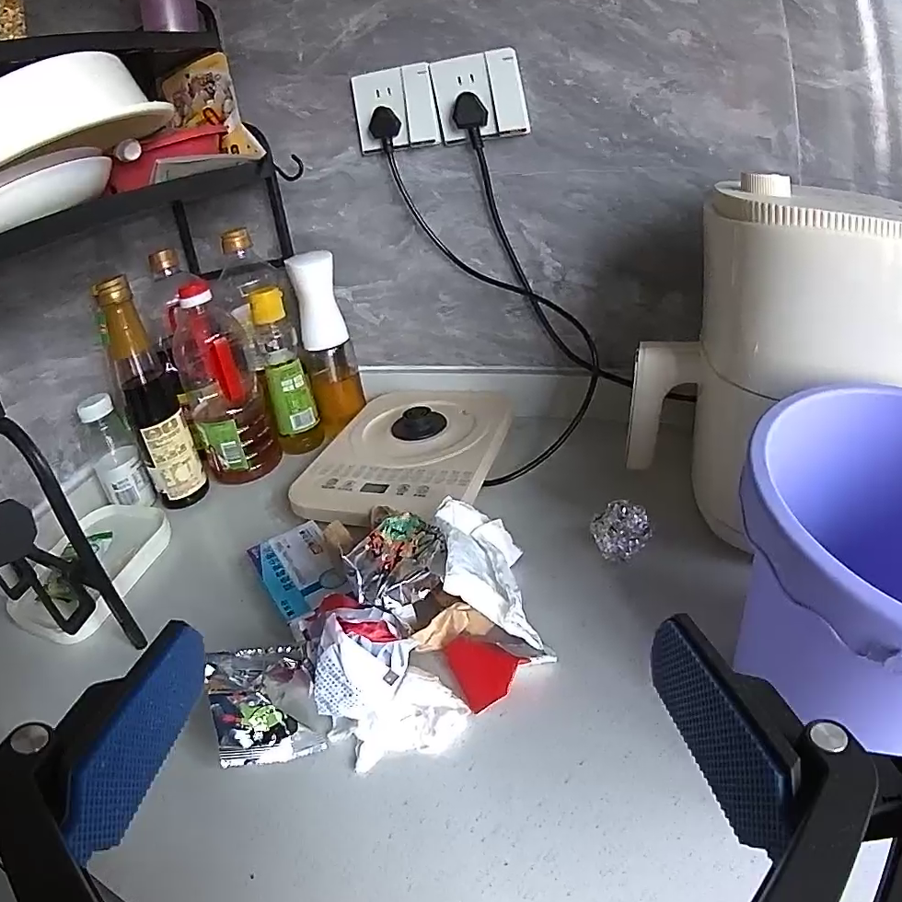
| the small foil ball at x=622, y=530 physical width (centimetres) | 4.5 |
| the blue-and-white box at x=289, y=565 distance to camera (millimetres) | 427 |
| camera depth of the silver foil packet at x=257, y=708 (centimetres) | 29.0 |
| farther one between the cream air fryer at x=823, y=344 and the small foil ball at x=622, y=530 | small foil ball |
